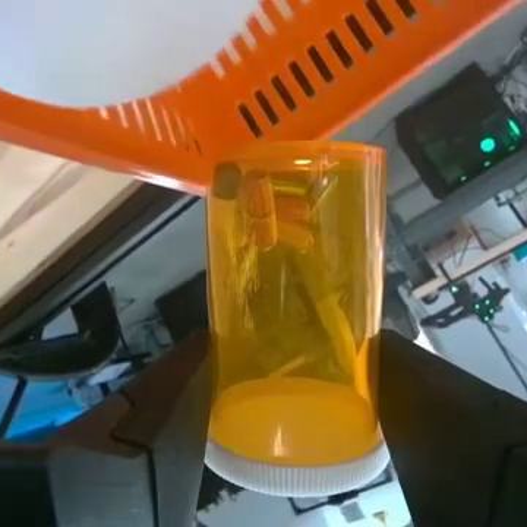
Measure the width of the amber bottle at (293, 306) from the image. About 3.5 cm.
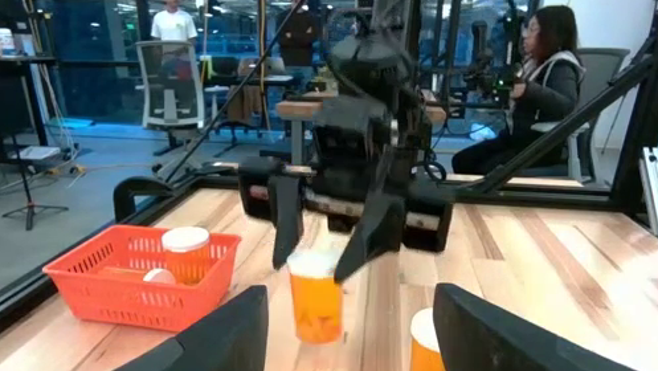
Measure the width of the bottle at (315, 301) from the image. About 3.9 cm.
